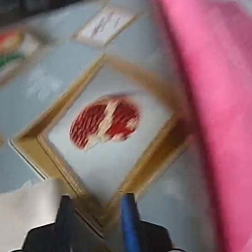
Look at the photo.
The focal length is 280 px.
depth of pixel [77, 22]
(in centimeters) around 34cm
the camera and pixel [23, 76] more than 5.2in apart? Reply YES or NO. YES
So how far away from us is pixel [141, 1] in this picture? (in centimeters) around 35cm
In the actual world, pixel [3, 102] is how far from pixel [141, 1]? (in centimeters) around 22cm
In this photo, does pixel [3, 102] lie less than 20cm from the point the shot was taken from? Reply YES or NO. NO
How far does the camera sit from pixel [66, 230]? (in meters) around 0.09m
